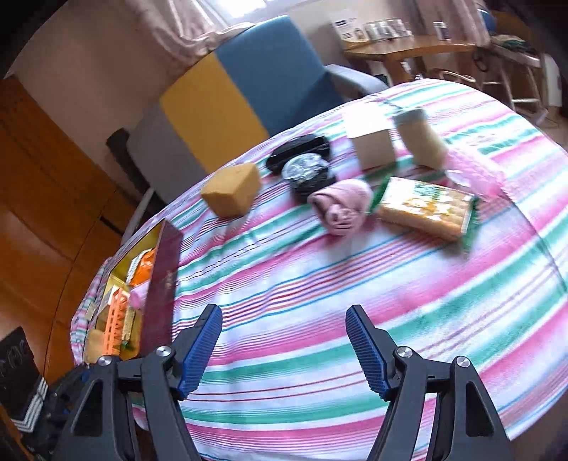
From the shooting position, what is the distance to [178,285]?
1.017ft

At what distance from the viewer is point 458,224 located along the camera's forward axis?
5.17 inches

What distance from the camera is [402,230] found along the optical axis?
0.176 meters

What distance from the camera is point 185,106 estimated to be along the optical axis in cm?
77.4

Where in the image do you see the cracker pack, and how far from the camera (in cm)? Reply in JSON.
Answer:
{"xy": [426, 209], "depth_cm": 15.5}

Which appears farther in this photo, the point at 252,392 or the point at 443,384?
the point at 252,392

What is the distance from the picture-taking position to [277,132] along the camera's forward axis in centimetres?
85.6

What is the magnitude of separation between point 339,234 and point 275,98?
826 millimetres

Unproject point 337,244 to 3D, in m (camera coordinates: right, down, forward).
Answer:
(0.052, -0.005, 0.207)

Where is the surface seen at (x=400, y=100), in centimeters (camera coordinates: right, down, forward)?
(21.3, -27.0, 28.5)

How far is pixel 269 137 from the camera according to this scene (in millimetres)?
874

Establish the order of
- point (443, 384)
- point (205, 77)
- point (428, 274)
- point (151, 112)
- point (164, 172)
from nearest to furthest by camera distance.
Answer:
point (443, 384), point (428, 274), point (205, 77), point (151, 112), point (164, 172)

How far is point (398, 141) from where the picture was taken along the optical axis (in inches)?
9.38

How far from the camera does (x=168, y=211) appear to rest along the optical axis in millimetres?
527

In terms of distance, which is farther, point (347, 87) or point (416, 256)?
point (347, 87)

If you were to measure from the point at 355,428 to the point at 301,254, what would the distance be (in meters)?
0.168

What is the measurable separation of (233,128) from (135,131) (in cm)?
59.0

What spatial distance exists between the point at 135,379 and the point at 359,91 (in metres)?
0.672
